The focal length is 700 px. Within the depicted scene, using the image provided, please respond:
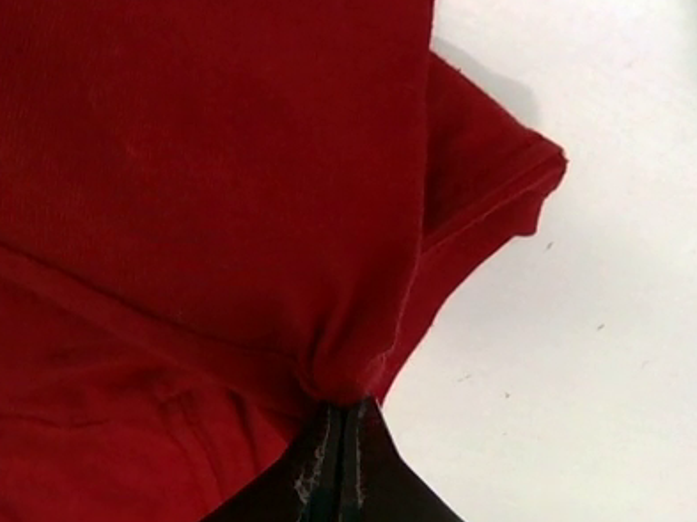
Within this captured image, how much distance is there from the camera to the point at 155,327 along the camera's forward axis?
0.548 feet

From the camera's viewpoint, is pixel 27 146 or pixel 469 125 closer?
pixel 27 146

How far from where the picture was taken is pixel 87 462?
0.620ft

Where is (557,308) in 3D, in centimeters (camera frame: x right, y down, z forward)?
(6.7, 1.5, 22.2)

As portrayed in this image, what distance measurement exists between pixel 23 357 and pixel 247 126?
0.250 ft

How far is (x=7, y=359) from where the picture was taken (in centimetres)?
16.5

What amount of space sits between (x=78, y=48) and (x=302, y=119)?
0.047 metres

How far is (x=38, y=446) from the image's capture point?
0.183 meters

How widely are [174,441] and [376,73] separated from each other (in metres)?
0.112

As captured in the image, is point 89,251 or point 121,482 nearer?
point 89,251

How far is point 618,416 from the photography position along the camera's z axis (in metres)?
0.255

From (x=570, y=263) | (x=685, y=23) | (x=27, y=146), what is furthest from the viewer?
(x=570, y=263)

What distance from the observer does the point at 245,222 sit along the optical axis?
16.1 cm

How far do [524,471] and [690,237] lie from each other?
101mm

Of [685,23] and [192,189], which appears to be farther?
[685,23]

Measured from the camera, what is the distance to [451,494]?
0.245 metres

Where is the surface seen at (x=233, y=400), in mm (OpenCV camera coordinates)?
(-31, 38, 189)

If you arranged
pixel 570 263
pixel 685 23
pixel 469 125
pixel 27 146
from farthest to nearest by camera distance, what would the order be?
pixel 570 263 > pixel 685 23 > pixel 469 125 > pixel 27 146

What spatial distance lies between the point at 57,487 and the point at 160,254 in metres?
0.077

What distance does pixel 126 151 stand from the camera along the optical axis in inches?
5.97

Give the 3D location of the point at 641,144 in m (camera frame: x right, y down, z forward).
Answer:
(0.086, -0.034, 0.204)

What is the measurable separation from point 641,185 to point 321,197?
0.107 metres

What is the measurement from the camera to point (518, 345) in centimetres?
22.4
